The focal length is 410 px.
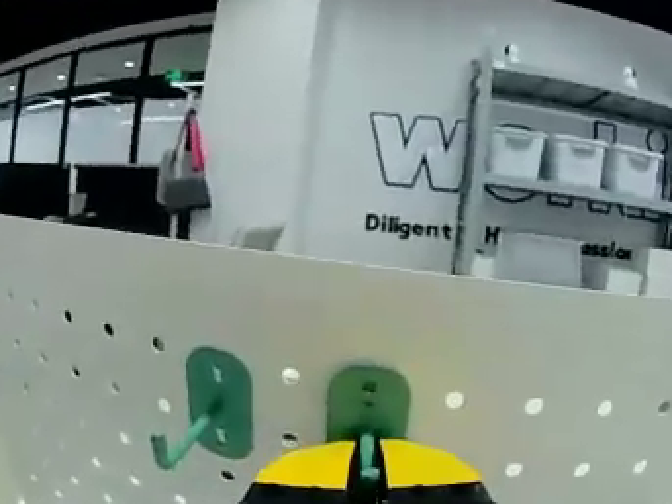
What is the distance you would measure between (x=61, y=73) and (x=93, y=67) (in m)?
0.55

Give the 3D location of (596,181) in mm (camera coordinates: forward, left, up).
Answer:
(1732, -1276, 349)

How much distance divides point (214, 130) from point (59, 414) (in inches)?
97.03

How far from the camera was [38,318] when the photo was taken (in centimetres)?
15.6

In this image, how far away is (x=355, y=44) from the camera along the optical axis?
2.45 meters

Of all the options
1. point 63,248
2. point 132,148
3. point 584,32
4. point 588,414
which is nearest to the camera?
point 588,414

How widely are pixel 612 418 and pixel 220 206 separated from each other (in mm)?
2499

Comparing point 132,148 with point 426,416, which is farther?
point 132,148

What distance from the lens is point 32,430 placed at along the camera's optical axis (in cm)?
17.6

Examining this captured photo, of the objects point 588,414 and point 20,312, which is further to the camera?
point 20,312

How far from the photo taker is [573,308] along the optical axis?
106 mm

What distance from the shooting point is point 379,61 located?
2428mm

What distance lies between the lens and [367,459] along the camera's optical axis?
0.359 feet

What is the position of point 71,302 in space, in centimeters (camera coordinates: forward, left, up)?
(14.8, 11.2, -2.1)

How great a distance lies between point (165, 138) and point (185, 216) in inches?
46.68

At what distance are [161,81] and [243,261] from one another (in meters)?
3.72

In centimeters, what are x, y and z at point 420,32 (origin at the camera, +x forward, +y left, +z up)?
(234.6, -51.7, 140.5)

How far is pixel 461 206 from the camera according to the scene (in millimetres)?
2447

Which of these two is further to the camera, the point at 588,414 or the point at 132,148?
the point at 132,148

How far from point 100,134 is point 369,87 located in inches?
104.30

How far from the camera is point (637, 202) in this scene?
1.65 m

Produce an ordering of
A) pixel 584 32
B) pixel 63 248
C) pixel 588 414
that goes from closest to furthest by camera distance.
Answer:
pixel 588 414
pixel 63 248
pixel 584 32

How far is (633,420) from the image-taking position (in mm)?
105
